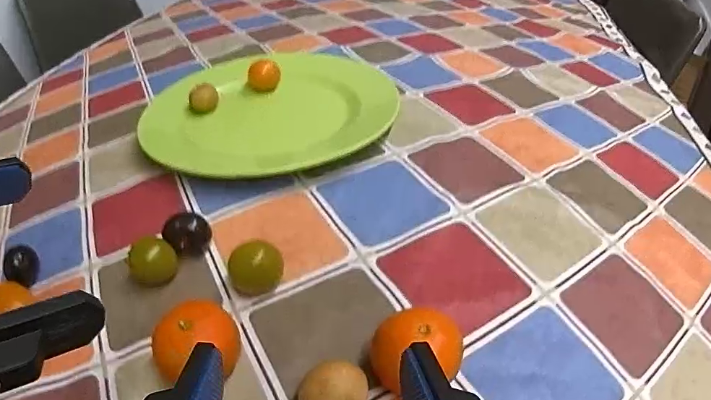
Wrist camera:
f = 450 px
**Question:** Which vertical direction in the image is the green fruit at (x=254, y=264) from the orange at (x=411, y=326)? Answer up or down.
**Answer:** up

**Question:** In comparison with the orange at (x=411, y=326), is the green fruit at (x=254, y=264) positioned left or right in the photo?
**Answer:** left

**Question:** The green plate at (x=326, y=107) remains still. In the picture, must the orange at (x=411, y=326) travel down or up to get to it?
**Answer:** up

**Question:** Compared with 7 cm, is the green fruit at (x=254, y=264) wider? Return a boolean.
**Answer:** False

**Question:** The green fruit at (x=254, y=264) is staying where it is; to get the green plate at (x=326, y=107) there, must it go farther from the camera or closer to it?
**Answer:** closer

**Question:** Benchmarked against the green plate at (x=326, y=107), is the orange at (x=411, y=326) farther or closer from the viewer's standpoint?
**Answer:** closer

